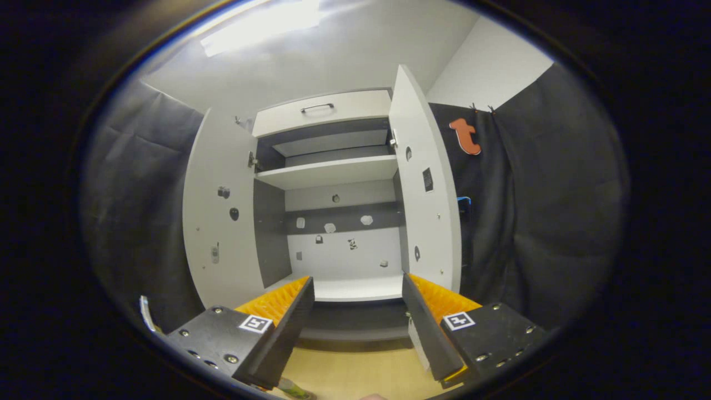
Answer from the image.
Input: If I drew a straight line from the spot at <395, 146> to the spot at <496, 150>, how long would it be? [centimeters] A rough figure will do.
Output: Straight line: 91 centimeters.
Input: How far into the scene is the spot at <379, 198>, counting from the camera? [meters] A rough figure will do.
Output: The spot at <379, 198> sits about 0.79 meters away.
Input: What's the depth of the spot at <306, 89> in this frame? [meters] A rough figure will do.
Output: About 1.76 meters from the camera.
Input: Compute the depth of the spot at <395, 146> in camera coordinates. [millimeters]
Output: Roughly 486 millimeters from the viewpoint.
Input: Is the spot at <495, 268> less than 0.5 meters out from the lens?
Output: No.
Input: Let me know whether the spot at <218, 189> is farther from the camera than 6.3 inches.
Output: Yes.
